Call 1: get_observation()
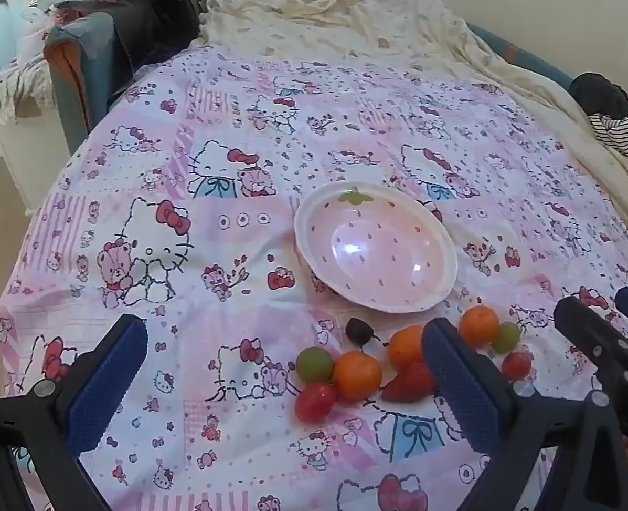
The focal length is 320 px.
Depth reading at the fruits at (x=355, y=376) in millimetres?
246 millimeters.
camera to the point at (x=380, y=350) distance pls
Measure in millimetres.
295 millimeters.
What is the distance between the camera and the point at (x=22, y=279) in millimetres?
230 millimeters.
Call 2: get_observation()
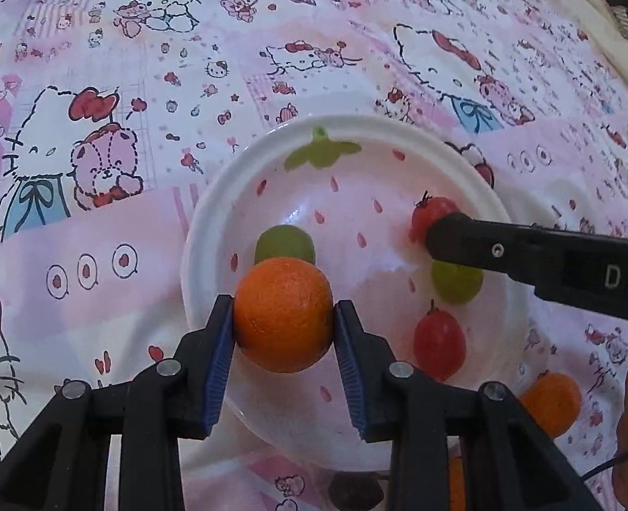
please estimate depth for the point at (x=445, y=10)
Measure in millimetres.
282 millimeters.
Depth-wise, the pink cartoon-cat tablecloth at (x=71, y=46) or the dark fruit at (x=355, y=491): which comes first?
The dark fruit.
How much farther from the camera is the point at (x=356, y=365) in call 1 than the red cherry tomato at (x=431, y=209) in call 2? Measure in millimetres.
75 millimeters.
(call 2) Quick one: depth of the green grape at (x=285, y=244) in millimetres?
153 millimeters.
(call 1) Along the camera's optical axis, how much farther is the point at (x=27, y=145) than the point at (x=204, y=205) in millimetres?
212 millimeters.
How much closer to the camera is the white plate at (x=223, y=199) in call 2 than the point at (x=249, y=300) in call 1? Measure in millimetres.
141 millimeters.
